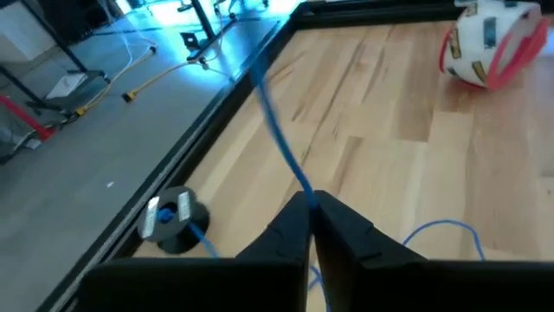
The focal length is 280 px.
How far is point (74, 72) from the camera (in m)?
2.866
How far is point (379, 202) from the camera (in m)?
0.274
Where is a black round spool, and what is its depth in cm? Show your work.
Position in the image: (171, 234)
Edge pixels: (157, 244), (194, 193)
Span in the image = √((194 - 157)² + (244 - 193)²) = 63 px
True span ≈ 6.1 cm
Distance = focal length · true span / span in the image = 280 · 6.1 / 63 = 27.1 cm
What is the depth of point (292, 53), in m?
0.513
